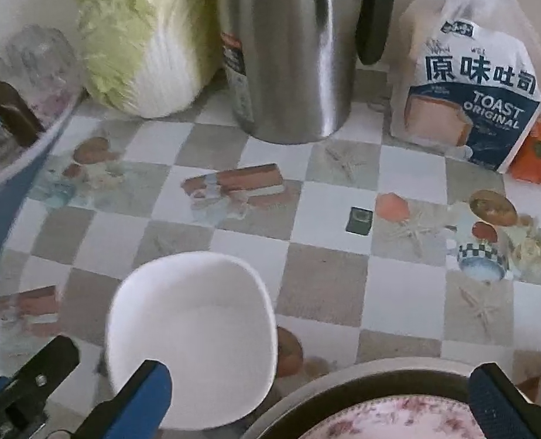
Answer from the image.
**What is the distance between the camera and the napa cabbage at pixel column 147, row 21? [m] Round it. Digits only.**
0.26

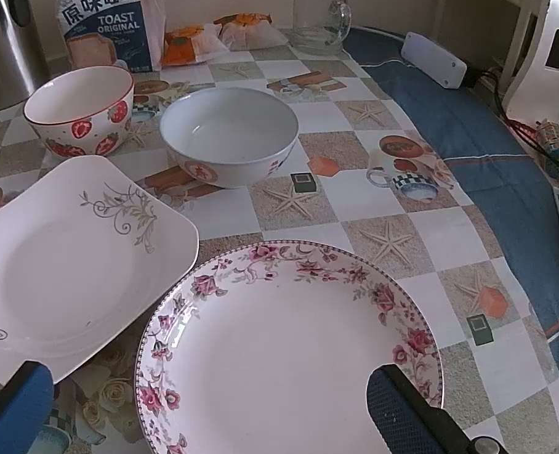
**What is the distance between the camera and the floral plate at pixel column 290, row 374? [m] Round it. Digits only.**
0.22

